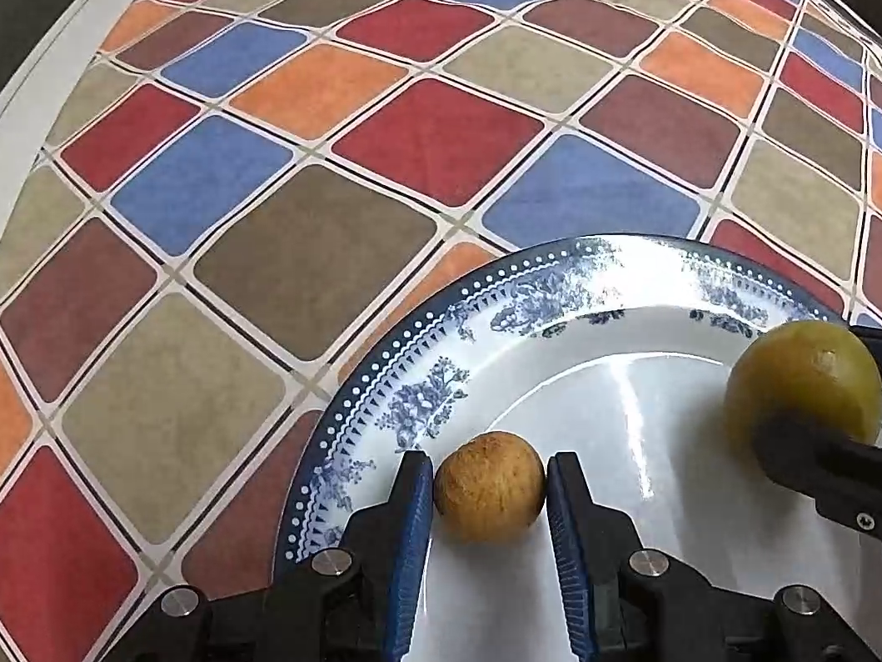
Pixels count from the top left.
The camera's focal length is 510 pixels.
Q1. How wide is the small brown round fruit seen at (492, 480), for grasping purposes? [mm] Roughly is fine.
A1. approximately 27 millimetres

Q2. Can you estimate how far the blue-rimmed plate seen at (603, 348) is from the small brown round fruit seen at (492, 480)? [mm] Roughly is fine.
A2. approximately 61 millimetres

